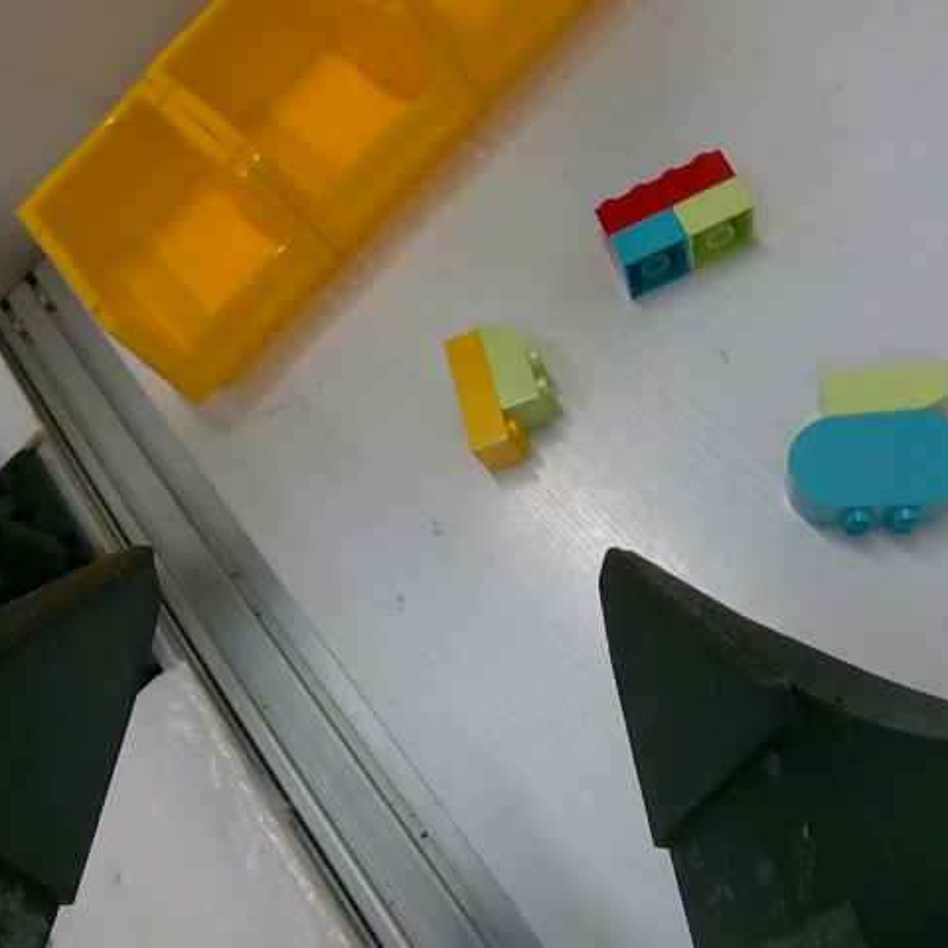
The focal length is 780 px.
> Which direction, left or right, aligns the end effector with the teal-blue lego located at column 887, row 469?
Right.
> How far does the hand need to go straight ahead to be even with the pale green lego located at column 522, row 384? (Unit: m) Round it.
Approx. 0.19 m.
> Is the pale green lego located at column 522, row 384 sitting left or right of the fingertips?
Right.
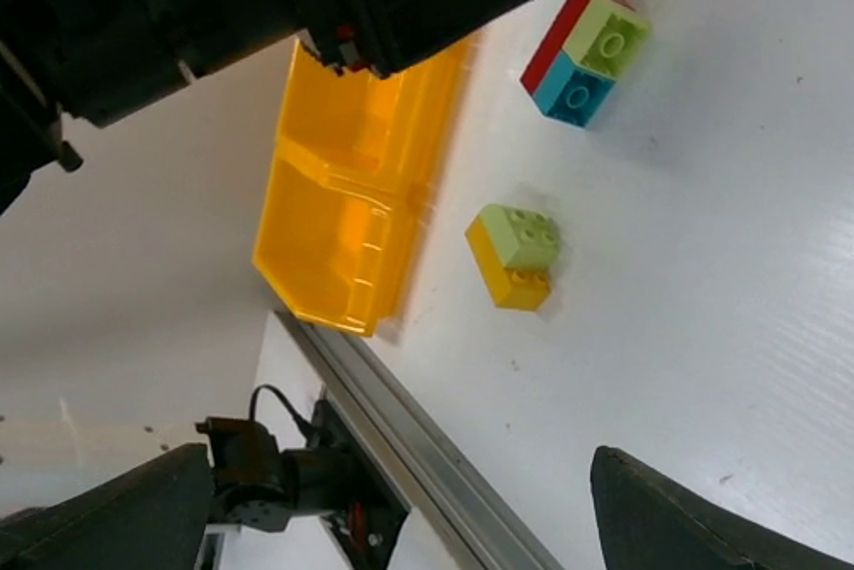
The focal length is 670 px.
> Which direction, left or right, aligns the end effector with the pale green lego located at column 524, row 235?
Right.
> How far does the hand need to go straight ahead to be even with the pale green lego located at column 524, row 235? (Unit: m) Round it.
Approx. 0.24 m.
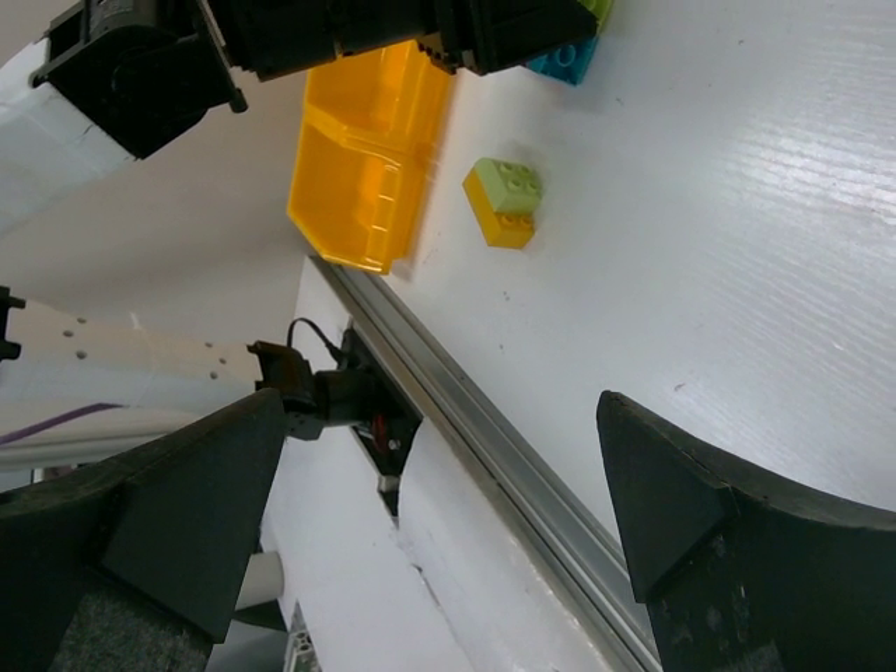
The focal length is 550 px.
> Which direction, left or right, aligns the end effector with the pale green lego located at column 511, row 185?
Right.
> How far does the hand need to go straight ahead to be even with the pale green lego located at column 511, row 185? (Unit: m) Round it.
Approx. 0.24 m.
